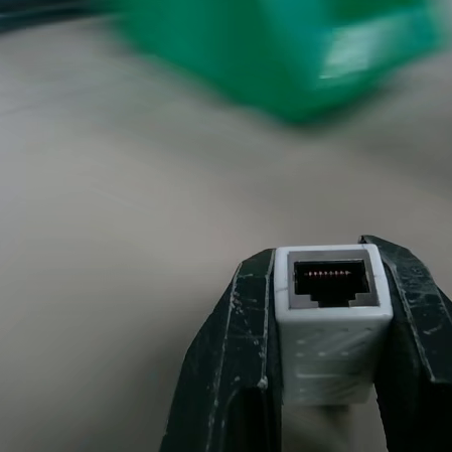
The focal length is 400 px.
Please work out how wide the white coupler is. Give it in centimeters. Just the number.
1.9
Length of the white coupler (longest side) (centimeters)? Just the number.
3.3
Give the depth of the white coupler relative to the camera. Give it in centimeters. Just the number.
6.7
